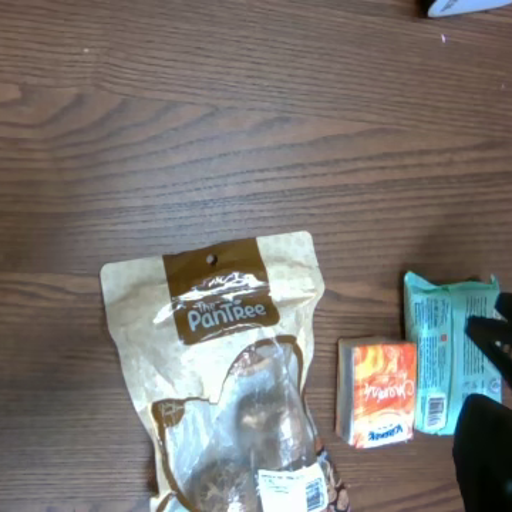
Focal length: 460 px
| the packet seen at 376,361 left or right of hand | Right. |
| the packet seen at 376,361 depth estimate | 0.331 meters. |
| estimated depth of the beige PanTree pouch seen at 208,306 | 0.307 meters. |
| the beige PanTree pouch side-to-side offset from the jaws | Right by 0.004 meters. |
